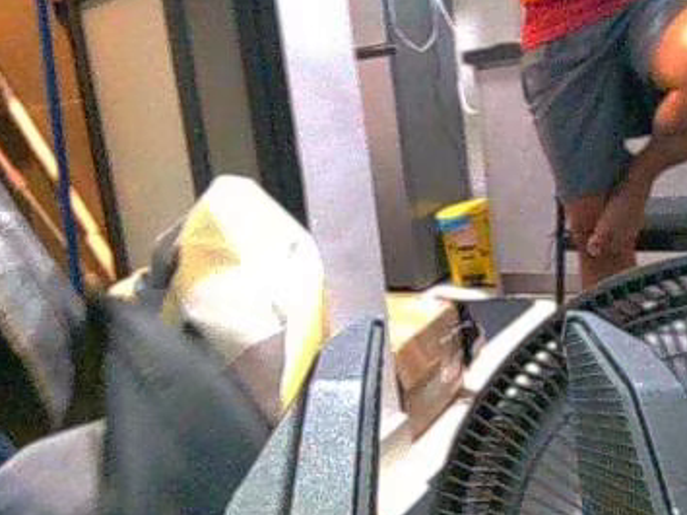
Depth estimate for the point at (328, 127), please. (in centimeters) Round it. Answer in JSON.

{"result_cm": 131}

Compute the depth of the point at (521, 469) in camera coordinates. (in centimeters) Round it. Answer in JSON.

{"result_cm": 44}

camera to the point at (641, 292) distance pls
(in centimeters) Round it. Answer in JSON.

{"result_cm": 42}

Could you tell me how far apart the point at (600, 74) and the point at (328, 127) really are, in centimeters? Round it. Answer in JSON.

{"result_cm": 46}

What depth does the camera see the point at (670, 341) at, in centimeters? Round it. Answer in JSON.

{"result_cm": 41}

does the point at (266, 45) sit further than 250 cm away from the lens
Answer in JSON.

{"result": false}

